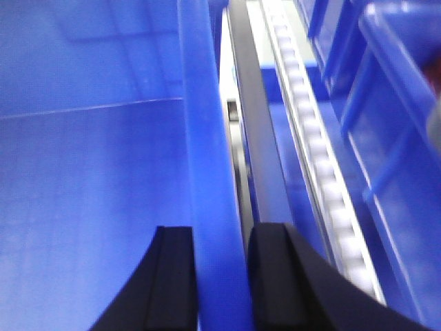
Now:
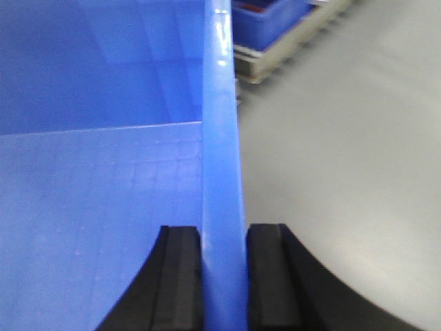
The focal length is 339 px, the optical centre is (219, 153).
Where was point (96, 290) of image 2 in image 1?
[104, 292]
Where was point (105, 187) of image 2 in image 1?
[107, 185]
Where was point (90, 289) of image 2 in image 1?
[98, 291]
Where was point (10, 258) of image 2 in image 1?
[11, 258]
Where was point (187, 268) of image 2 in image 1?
on the gripper
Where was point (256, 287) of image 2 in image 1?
on the gripper
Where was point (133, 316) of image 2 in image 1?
on the gripper
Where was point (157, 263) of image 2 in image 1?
on the gripper
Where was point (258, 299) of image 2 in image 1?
on the gripper
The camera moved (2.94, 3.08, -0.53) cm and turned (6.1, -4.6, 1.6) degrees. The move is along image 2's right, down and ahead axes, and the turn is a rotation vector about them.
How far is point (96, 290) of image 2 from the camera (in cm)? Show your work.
Same point in image 1: (104, 292)
Lens distortion: small
With the camera's turn undone = (104, 292) rotated by (-6.1, 4.6, -1.6) degrees = (133, 335)
Disparity in y = 335 - 290 = 45 px
Pixels from centre = 335 - 153 = 182 px
Depth = (focal length * move down - pixels from centre * move ahead) / disparity = (339 * 3.08 - 182 * (-0.53)) / 45 = (1044.12 - (-96.46)) / 45 = 1140.58 / 45 = 25.3 cm
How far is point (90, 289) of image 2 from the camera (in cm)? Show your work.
Same point in image 1: (98, 291)
Lens distortion: small
With the camera's turn undone = (98, 291) rotated by (-6.1, 4.6, -1.6) degrees = (127, 334)
Disparity in y = 334 - 289 = 45 px
Pixels from centre = 334 - 153 = 181 px
Depth = (focal length * move down - pixels from centre * move ahead) / disparity = (339 * 3.08 - 181 * (-0.53)) / 45 = (1044.12 - (-95.93)) / 45 = 1140.05 / 45 = 25.3 cm
